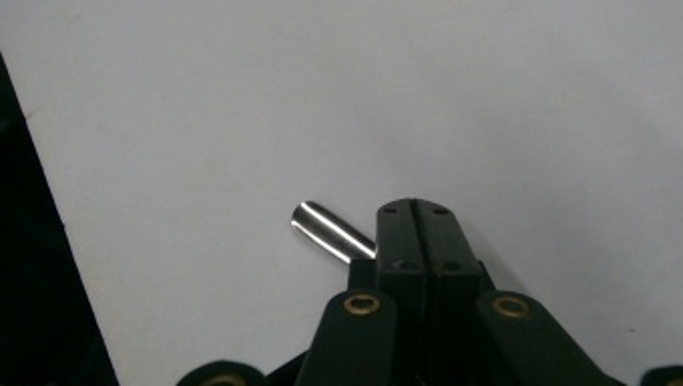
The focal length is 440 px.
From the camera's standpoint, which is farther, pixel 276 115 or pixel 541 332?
pixel 276 115

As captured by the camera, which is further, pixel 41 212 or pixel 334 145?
pixel 41 212

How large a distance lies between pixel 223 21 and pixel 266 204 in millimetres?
79

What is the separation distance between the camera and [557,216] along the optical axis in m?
0.114

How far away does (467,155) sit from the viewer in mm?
126

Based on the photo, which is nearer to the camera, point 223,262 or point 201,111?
point 223,262

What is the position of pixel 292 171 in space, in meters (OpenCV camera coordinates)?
(-0.015, -0.006, 0.134)

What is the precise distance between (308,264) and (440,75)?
73 millimetres

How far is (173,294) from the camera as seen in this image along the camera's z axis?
125 mm

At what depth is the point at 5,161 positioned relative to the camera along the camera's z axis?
0.265 meters

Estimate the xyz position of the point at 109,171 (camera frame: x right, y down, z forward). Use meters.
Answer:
(-0.076, -0.007, 0.148)

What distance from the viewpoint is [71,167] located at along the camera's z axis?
151mm

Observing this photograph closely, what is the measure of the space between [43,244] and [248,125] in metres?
0.183

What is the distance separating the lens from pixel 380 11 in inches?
6.10

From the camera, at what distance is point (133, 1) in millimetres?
181

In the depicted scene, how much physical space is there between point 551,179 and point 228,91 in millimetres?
107

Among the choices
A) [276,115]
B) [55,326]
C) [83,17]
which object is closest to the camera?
[276,115]

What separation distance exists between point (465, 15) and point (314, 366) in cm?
13.2

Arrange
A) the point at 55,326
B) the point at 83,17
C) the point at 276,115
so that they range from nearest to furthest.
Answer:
the point at 276,115
the point at 83,17
the point at 55,326

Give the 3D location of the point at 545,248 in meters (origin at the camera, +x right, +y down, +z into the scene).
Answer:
(0.054, 0.014, 0.111)

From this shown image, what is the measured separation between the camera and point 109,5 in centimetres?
18.3

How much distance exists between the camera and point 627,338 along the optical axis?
0.324ft

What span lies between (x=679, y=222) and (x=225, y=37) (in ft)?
0.510
